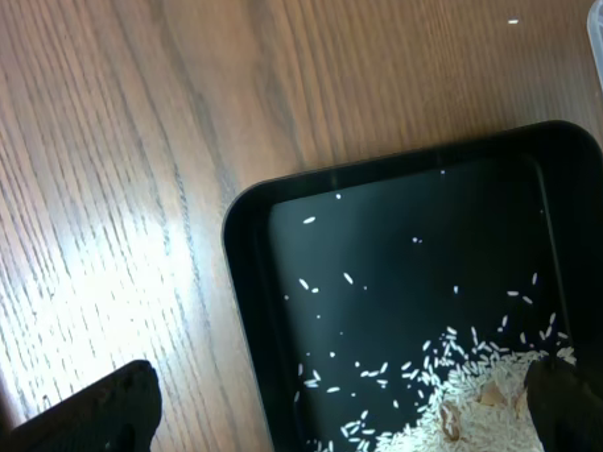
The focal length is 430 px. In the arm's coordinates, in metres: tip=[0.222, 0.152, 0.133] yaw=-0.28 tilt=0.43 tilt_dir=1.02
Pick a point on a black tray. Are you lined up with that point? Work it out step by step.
Black tray: pixel (500, 198)
Where the gripper would land: (309, 280)
Gap right in the image ~ 0.109 m
Gap up in the image ~ 0.046 m
Image right, in the arm's axes = (cos(yaw), sin(yaw)) = (cos(-0.28), sin(-0.28)) = (0.961, -0.276)
Image up, in the arm's axes = (-sin(yaw), cos(yaw)) = (0.276, 0.961)
Move = gap right * image right + gap up * image up = 0.109 * (0.961, -0.276) + 0.046 * (0.276, 0.961) = (0.117, 0.014) m
Goal = tip + move = (0.222, 0.152) + (0.117, 0.014) = (0.339, 0.166) m
Length of the move = sqrt(0.117**2 + 0.014**2) = 0.118 m
Lined up (within 0.02 m)? 0.118 >= 0.02, so no
